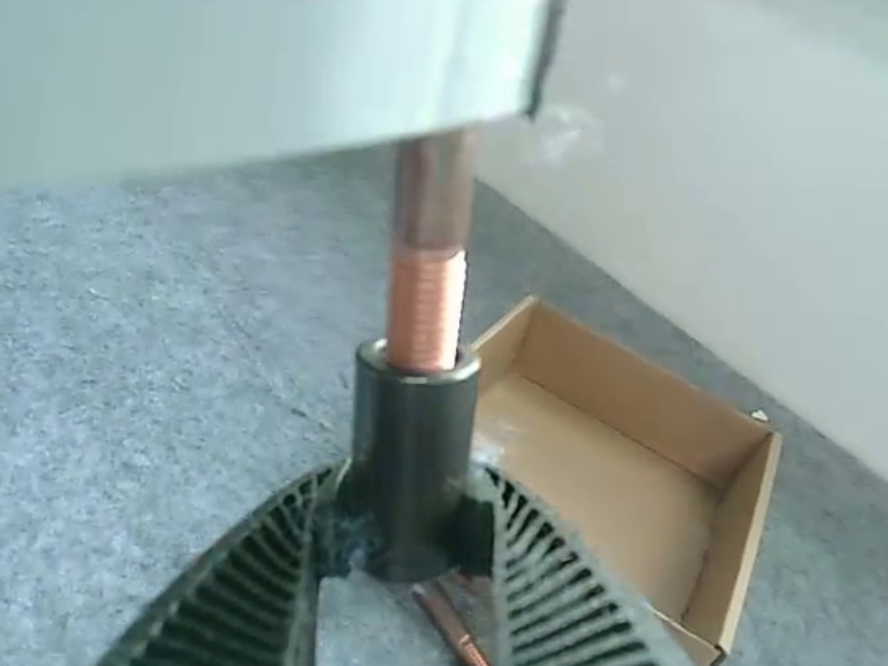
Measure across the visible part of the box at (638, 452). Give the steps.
Real size ~ 16.1 cm
Edge pixels: (501, 319), (752, 563)
Size in the image = sqrt((752 - 501)**2 + (563 - 319)**2) = 350 px
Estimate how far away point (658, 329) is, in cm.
52.4
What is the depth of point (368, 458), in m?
0.11
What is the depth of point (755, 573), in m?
0.36
